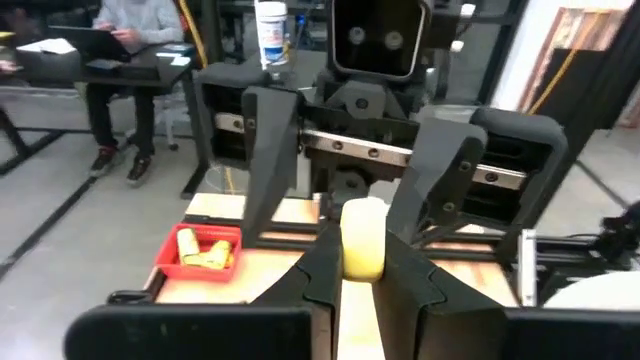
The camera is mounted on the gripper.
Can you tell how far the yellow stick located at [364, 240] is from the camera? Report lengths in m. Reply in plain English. Roughly 0.09 m from the viewpoint.
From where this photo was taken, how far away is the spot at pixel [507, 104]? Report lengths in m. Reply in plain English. 3.30 m, roughly.
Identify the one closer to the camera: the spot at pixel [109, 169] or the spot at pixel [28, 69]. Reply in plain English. Should be the spot at pixel [28, 69].
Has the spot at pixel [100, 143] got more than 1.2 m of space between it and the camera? yes
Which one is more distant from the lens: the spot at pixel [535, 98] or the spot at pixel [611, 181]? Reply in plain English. That would be the spot at pixel [535, 98].
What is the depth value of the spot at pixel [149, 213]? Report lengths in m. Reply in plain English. Somewhere near 2.04 m.
